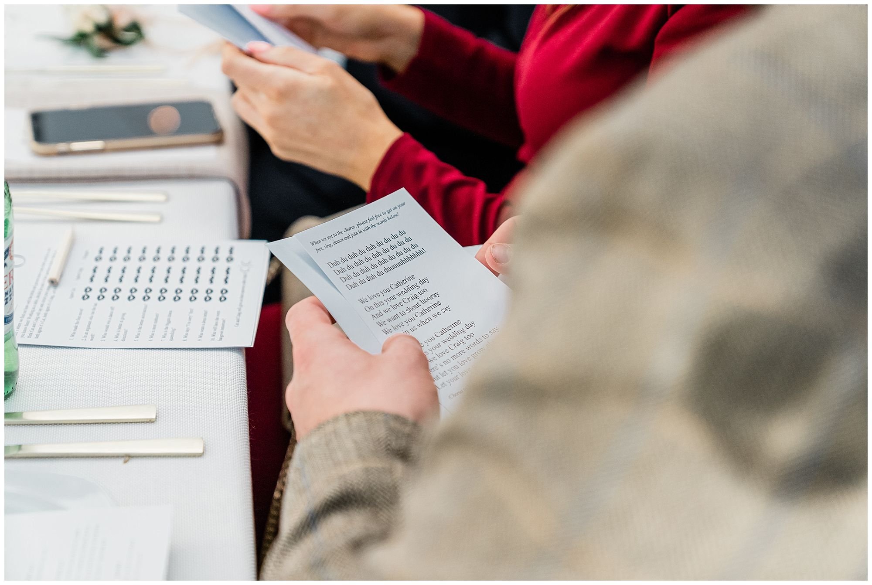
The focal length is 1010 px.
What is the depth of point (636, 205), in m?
0.452
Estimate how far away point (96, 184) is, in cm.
86.2
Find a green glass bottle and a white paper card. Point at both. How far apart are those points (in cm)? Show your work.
Green glass bottle: pixel (8, 301), depth ~ 64.8 cm
White paper card: pixel (138, 292), depth ~ 74.9 cm
Offset across the image ~ 5.5 cm
Depth offset = 74.9 - 64.8 = 10.1 cm
Distance = sqrt(offset across the image**2 + depth offset**2) = sqrt(5.5**2 + 10.1**2) = 11.5 cm
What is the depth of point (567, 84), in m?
0.876
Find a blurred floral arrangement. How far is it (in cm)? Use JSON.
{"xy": [103, 28], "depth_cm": 104.3}
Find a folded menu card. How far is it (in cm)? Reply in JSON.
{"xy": [401, 285], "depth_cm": 69.7}
